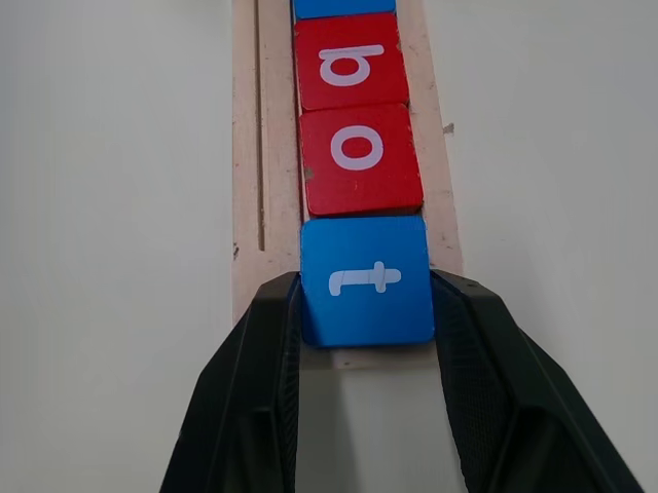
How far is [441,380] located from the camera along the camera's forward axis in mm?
102

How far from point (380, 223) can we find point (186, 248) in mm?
57

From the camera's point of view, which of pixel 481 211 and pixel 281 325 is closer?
pixel 281 325

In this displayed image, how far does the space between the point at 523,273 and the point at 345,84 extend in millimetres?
71

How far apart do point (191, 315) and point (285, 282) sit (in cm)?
3.5

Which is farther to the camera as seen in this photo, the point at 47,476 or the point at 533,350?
the point at 47,476

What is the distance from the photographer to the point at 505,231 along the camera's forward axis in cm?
11.3

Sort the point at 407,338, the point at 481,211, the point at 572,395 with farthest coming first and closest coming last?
the point at 481,211, the point at 407,338, the point at 572,395

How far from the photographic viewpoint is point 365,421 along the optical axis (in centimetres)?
10.0

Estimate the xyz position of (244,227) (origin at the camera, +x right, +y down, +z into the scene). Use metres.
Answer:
(-0.022, -0.005, 0.112)

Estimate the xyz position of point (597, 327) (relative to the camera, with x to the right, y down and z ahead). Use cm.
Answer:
(7.4, 2.2, 10.8)

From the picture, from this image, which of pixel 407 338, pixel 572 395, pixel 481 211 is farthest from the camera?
pixel 481 211

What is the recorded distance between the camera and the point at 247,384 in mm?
62

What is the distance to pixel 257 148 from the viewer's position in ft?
0.38

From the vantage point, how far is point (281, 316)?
7.6 cm

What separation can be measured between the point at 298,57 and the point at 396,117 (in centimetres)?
3.2

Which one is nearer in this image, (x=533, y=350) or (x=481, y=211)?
(x=533, y=350)

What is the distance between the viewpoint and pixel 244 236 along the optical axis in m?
0.11

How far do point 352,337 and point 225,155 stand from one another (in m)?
0.07

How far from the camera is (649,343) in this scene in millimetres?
107

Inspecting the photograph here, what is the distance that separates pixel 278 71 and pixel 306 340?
8.0 centimetres

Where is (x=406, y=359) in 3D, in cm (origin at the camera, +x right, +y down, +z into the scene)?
(2.1, 2.9, 10.3)

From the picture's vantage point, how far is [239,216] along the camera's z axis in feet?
0.37
